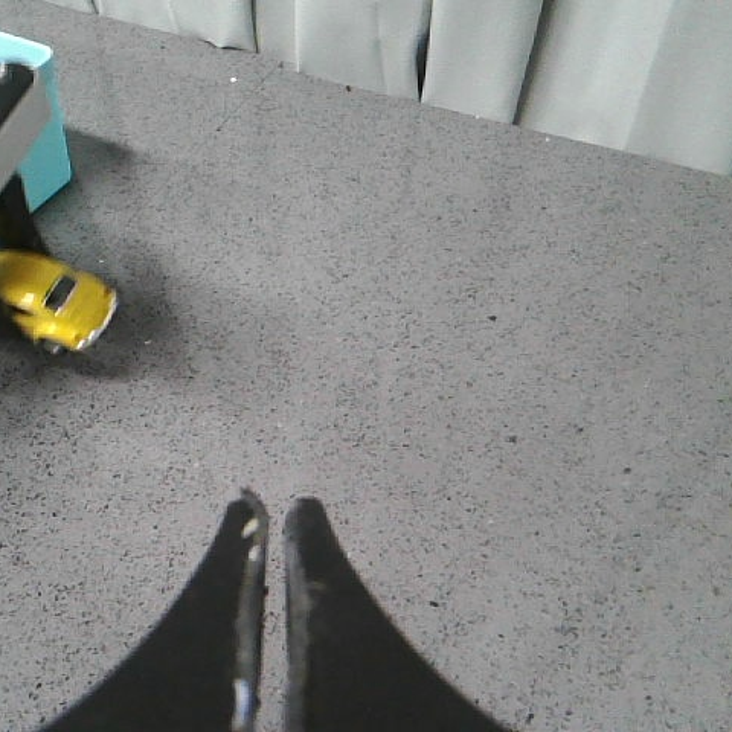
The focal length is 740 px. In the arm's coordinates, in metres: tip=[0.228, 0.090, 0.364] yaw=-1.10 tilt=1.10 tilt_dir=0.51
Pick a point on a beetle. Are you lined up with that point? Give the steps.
Beetle: at (52, 301)
Going straight down, the gripper lands: below the image
Error right in the image ≈ -0.131 m
Error up in the image ≈ 0.247 m
Image right, in the arm's axes = (cos(yaw), sin(yaw)) = (cos(-1.10), sin(-1.10)) = (0.454, -0.891)
Image up, in the arm's axes = (-sin(yaw), cos(yaw)) = (0.891, 0.454)
Move = error right · image right + error up · image up = -0.131 · (0.454, -0.891) + 0.247 · (0.891, 0.454) = (0.161, 0.229) m
Target = tip + move = (0.228, 0.090) + (0.161, 0.229) = (0.389, 0.319) m
Distance to move = √(0.161² + 0.229²) = 0.280 m
Lined up (within 0.02 m)? 0.280 ≥ 0.02, so no
